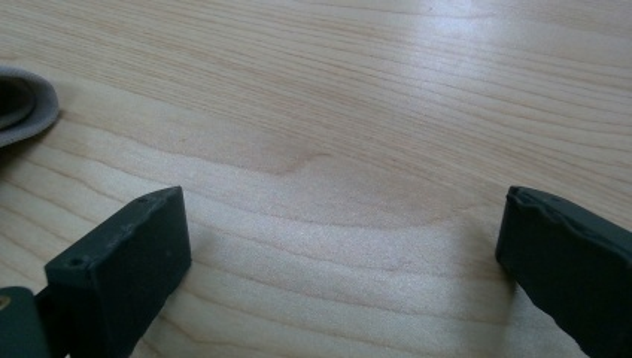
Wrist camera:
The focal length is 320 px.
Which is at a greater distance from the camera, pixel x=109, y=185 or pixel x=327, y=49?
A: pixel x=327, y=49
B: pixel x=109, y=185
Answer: A
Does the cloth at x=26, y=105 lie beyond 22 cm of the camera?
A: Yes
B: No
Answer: B
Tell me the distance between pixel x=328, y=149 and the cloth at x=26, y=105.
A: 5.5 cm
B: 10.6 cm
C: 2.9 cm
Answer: B
